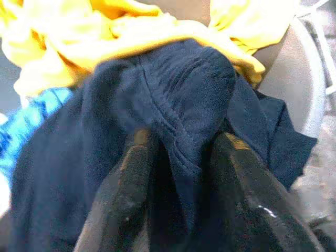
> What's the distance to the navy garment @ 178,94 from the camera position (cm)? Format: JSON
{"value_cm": 10.0}
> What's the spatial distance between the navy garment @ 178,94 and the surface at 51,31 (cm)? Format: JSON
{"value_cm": 11.9}
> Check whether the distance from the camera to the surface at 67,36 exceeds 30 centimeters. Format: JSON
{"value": false}
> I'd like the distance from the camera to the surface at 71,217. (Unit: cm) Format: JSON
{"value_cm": 10.4}
